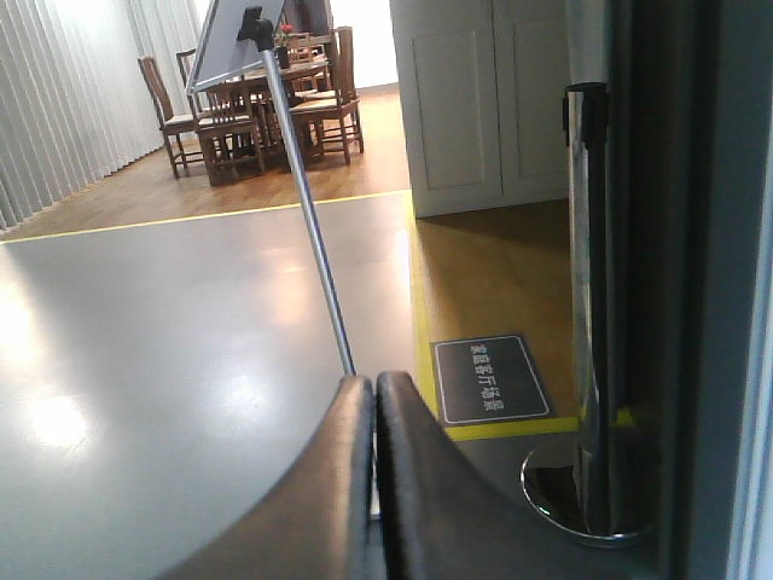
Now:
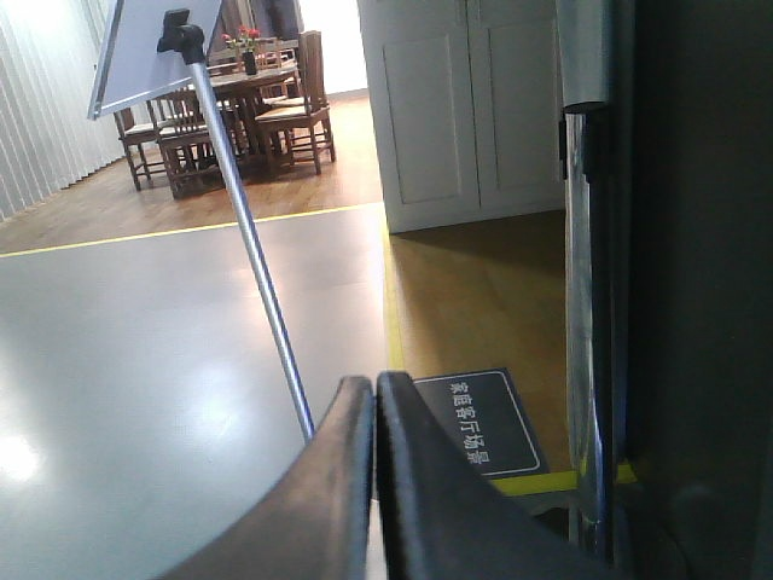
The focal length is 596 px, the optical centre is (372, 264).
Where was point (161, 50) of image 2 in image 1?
[240, 39]
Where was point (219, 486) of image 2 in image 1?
[262, 428]
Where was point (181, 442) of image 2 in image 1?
[228, 393]
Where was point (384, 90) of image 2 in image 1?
[413, 81]
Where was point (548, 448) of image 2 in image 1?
[557, 398]
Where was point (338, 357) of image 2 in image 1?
[368, 323]
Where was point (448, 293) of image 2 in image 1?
[470, 269]
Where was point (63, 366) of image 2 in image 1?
[117, 331]
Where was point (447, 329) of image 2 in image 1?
[468, 300]
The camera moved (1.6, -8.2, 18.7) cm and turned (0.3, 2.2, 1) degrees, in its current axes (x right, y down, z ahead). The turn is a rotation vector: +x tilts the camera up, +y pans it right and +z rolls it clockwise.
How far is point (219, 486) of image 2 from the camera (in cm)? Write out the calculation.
In image 1: (262, 428)
Lens distortion: small
Corrected for the turn = (262, 428) rotated by (-0.3, -2.2, -1) degrees = (241, 435)
Parallax in y = 435 − 486 = -51 px
Pixels from centre = 435 − 264 = 171 px
Depth = (focal length × move down − pixels from centre × move ahead) / parallax = (596 × (-8.2) − 171 × 18.7) / (-51) = (-4887.2 − 3197.7) / (-51) = -8084.9 / (-51) = 158.5 cm
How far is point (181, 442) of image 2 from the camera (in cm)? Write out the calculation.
In image 1: (228, 393)
Lens distortion: small
Corrected for the turn = (228, 393) rotated by (-0.3, -2.2, -1) degrees = (206, 400)
Parallax in y = 400 − 442 = -42 px
Pixels from centre = 400 − 264 = 136 px
Depth = (focal length × move down − pixels from centre × move ahead) / parallax = (596 × (-8.2) − 136 × 18.7) / (-42) = (-4887.2 − 2543.2) / (-42) = -7430.4 / (-42) = 176.9 cm
